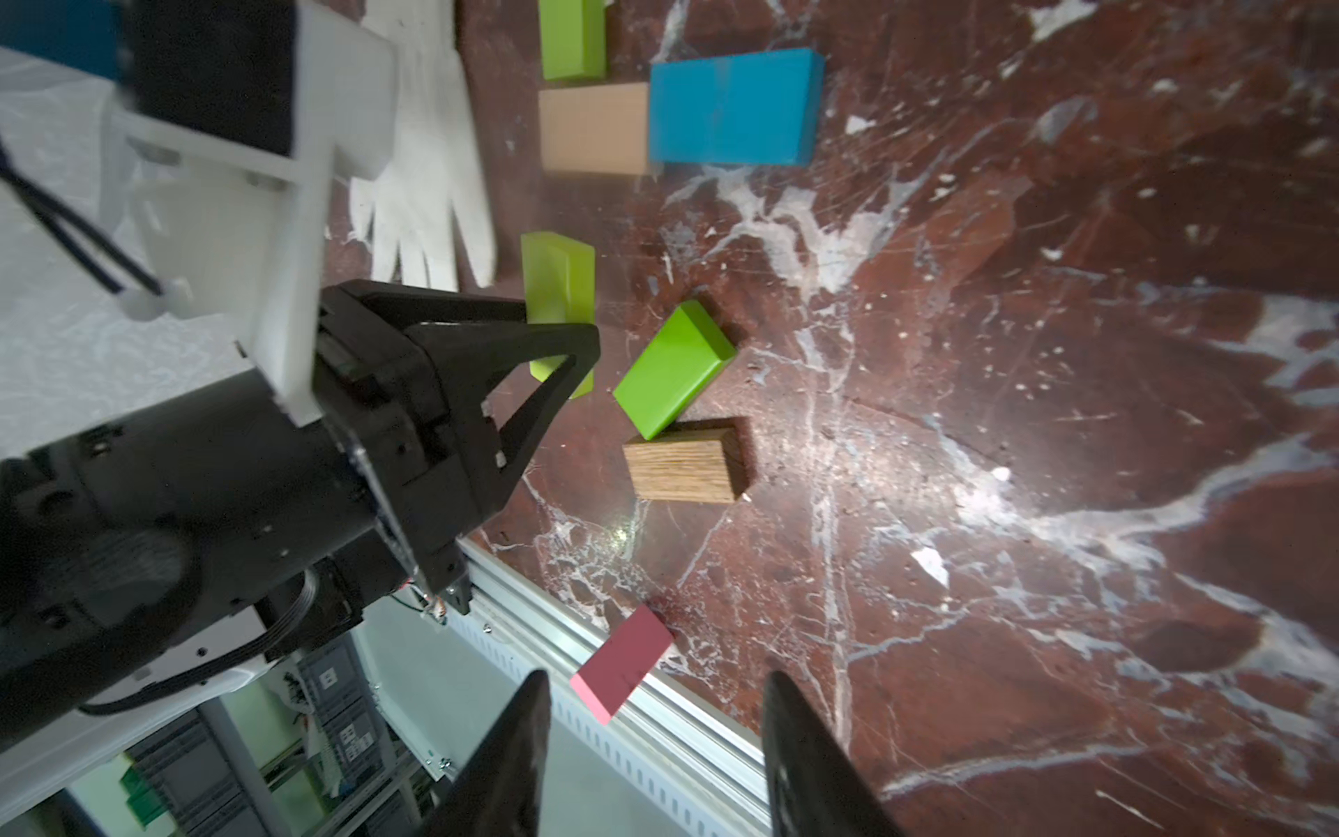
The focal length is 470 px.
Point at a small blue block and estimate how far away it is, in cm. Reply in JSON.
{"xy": [732, 109], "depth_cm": 15.8}
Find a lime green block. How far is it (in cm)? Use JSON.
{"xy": [569, 33], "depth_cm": 18.8}
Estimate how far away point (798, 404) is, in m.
0.194
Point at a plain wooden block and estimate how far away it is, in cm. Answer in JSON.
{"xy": [685, 466], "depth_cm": 22.3}
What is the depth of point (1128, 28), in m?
0.113
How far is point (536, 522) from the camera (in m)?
0.343
